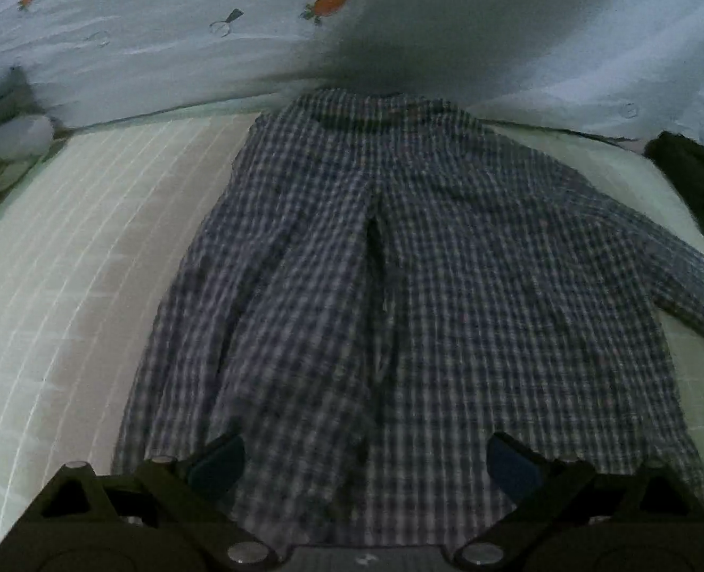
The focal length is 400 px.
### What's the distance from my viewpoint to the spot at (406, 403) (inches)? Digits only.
8.9

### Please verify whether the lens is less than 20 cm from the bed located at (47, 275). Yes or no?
no

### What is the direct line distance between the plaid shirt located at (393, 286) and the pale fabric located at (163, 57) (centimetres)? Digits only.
47.2

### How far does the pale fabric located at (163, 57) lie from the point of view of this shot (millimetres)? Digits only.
446

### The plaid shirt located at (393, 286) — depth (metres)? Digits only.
0.274

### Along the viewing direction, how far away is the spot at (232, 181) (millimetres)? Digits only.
340

